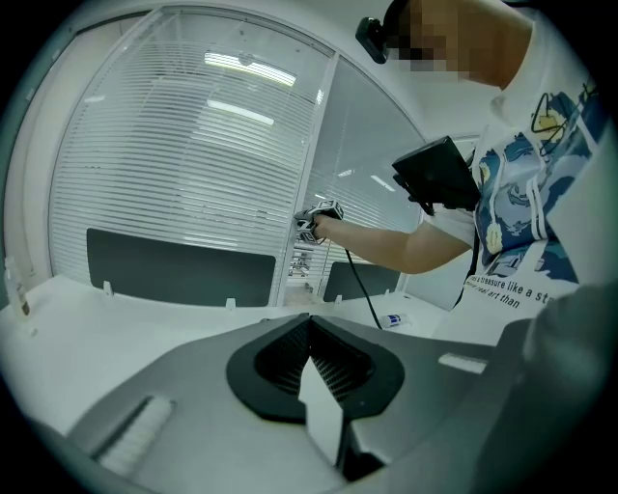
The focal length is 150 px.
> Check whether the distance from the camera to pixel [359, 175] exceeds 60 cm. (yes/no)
yes
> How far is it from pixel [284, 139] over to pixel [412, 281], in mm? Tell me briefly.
Straight-line distance, pixel [284, 139] to pixel [412, 281]: 1542 mm.
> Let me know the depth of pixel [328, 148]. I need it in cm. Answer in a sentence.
Pixel [328, 148] is at a depth of 66.2 cm.
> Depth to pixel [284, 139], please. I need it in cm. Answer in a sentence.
In camera coordinates, pixel [284, 139] has a depth of 55.3 cm.
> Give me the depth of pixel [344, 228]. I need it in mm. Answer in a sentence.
The distance from the camera to pixel [344, 228] is 415 mm.
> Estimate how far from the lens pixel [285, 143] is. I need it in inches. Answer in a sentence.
Relative to the camera, pixel [285, 143] sits at a depth of 22.0 in.
